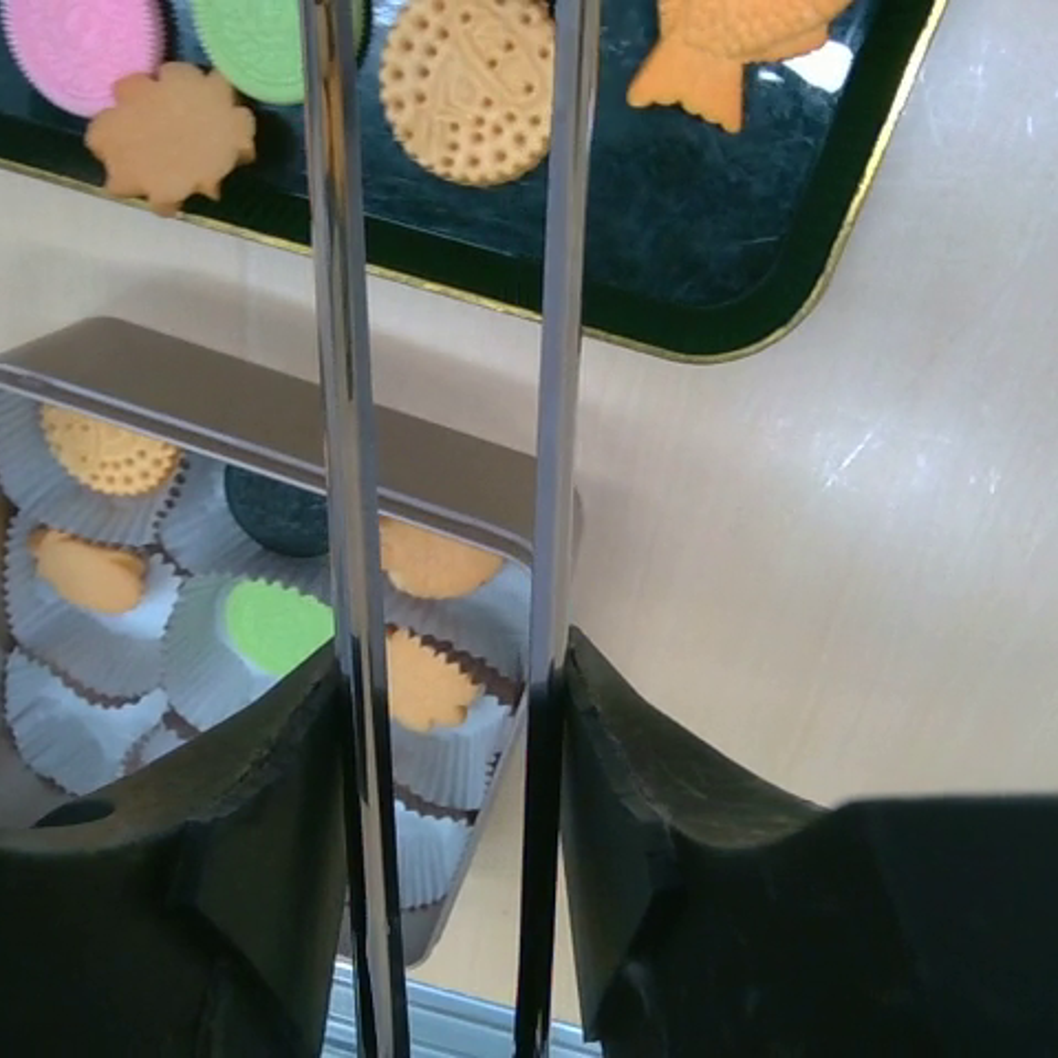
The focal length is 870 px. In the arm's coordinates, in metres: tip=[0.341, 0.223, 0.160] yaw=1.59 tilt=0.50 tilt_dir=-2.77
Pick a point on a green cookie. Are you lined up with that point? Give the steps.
Green cookie: at (252, 42)
Spot straight below the gripper: (550, 434)
Error right in the picture ≈ -0.076 m
Error up in the picture ≈ 0.106 m
Picture right, in the arm's axes = (cos(yaw), sin(yaw)) = (cos(1.59), sin(1.59)) = (-0.019, 1.000)
Picture up, in the arm's axes = (-sin(yaw), cos(yaw)) = (-1.000, -0.019)
Move = error right × picture right + error up × picture up = -0.076 × (-0.019, 1.000) + 0.106 × (-1.000, -0.019) = (-0.105, -0.078) m
New position = tip + move = (0.341, 0.223) + (-0.105, -0.078) = (0.236, 0.145) m
Distance to move = √((-0.105)² + (-0.078)²) = 0.131 m
Lined up (within 0.02 m)? 0.131 ≥ 0.02, so no
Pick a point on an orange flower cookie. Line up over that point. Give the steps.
Orange flower cookie: at (173, 133)
Spot straight below the gripper: (550, 434)
Error right in the picture ≈ -0.097 m
Error up in the picture ≈ 0.085 m
Picture right, in the arm's axes = (cos(yaw), sin(yaw)) = (cos(1.59), sin(1.59)) = (-0.019, 1.000)
Picture up, in the arm's axes = (-sin(yaw), cos(yaw)) = (-1.000, -0.019)
Move = error right × picture right + error up × picture up = -0.097 × (-0.019, 1.000) + 0.085 × (-1.000, -0.019) = (-0.083, -0.099) m
New position = tip + move = (0.341, 0.223) + (-0.083, -0.099) = (0.258, 0.124) m
Distance to move = √((-0.083)² + (-0.099)²) = 0.129 m
Lined up before moving (within 0.02 m)? 0.129 ≥ 0.02, so no
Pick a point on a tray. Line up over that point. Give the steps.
Tray: at (717, 230)
Spot straight below the gripper: (550, 434)
Error right in the picture ≈ 0.044 m
Error up in the picture ≈ 0.060 m
Picture right, in the arm's axes = (cos(yaw), sin(yaw)) = (cos(1.59), sin(1.59)) = (-0.019, 1.000)
Picture up, in the arm's axes = (-sin(yaw), cos(yaw)) = (-1.000, -0.019)
Move = error right × picture right + error up × picture up = 0.044 × (-0.019, 1.000) + 0.060 × (-1.000, -0.019) = (-0.061, 0.043) m
New position = tip + move = (0.341, 0.223) + (-0.061, 0.043) = (0.280, 0.266) m
Distance to move = √((-0.061)² + 0.043²) = 0.075 m
Lined up before moving (within 0.02 m)? 0.075 ≥ 0.02, so no
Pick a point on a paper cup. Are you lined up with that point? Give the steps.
Paper cup: at (76, 743)
Spot straight below the gripper: (550, 434)
Error right in the picture ≈ -0.183 m
Error up in the picture ≈ -0.130 m
Picture right, in the arm's axes = (cos(yaw), sin(yaw)) = (cos(1.59), sin(1.59)) = (-0.019, 1.000)
Picture up, in the arm's axes = (-sin(yaw), cos(yaw)) = (-1.000, -0.019)
Move = error right × picture right + error up × picture up = -0.183 × (-0.019, 1.000) + (-0.130) × (-1.000, -0.019) = (0.133, -0.181) m
New position = tip + move = (0.341, 0.223) + (0.133, -0.181) = (0.474, 0.042) m
Distance to move = √(0.133² + (-0.181)²) = 0.225 m
Lined up (within 0.02 m)? 0.225 ≥ 0.02, so no
